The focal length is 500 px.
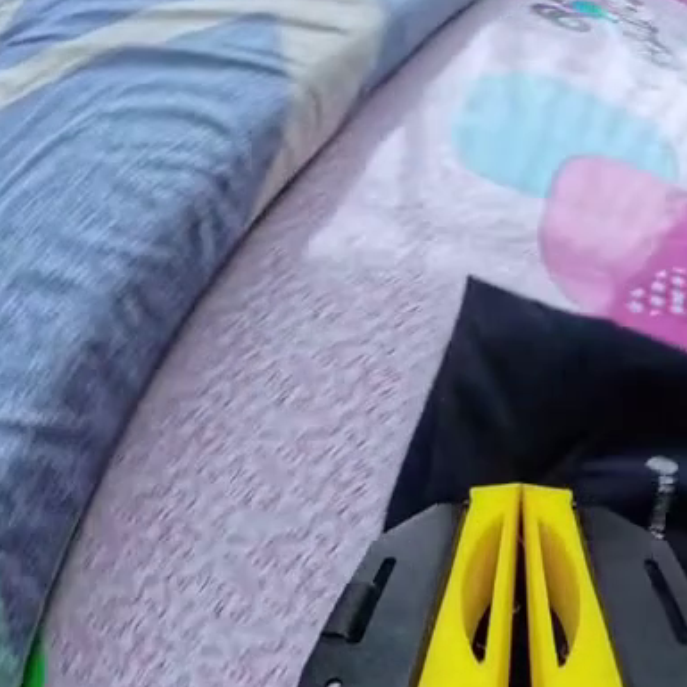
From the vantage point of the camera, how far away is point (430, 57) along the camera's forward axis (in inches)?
12.35

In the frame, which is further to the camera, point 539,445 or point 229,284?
point 229,284

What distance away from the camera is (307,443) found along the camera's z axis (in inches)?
7.29

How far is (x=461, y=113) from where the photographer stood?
28.1 centimetres

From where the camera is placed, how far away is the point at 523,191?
0.247 meters

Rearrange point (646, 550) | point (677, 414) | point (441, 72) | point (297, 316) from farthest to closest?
point (441, 72) → point (297, 316) → point (677, 414) → point (646, 550)

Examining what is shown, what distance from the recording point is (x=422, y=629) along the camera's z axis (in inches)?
2.93

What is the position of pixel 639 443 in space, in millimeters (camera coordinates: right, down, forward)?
(105, 32, 156)

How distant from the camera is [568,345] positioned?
0.550 feet

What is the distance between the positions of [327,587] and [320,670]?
91 millimetres

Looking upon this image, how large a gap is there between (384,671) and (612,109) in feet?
1.137

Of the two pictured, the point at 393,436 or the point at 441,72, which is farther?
the point at 441,72

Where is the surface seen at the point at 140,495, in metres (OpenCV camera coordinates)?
(-0.078, 0.049, 0.181)

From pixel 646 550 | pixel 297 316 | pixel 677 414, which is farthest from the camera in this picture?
pixel 297 316

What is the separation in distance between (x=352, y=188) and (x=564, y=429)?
155 millimetres

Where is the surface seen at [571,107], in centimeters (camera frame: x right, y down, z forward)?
(12.7, -15.7, 28.9)

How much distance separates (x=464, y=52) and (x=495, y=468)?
0.287 m

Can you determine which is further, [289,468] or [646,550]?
[289,468]

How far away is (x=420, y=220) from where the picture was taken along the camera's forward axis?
23.7 cm

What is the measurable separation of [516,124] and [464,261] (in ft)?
0.375

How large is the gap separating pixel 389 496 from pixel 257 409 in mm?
60

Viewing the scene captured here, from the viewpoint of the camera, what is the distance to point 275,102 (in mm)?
217

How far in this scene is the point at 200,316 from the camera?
0.218 metres
